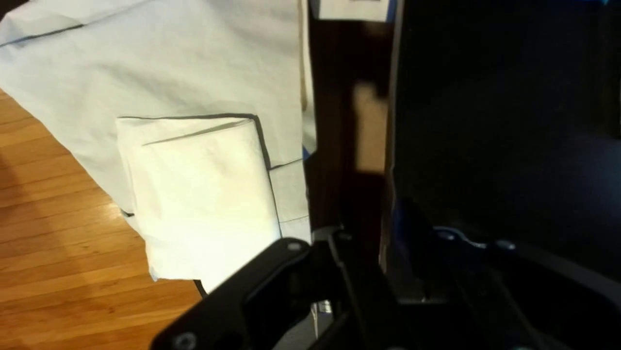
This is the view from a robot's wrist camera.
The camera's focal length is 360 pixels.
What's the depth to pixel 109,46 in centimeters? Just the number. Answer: 24.3
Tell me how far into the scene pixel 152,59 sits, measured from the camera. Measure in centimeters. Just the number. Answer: 25.2
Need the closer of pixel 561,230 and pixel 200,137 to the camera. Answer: pixel 200,137
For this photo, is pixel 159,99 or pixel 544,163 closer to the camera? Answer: pixel 159,99
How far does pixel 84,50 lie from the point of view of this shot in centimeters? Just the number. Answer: 24.3
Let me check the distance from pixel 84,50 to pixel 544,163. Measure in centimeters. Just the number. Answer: 40.4
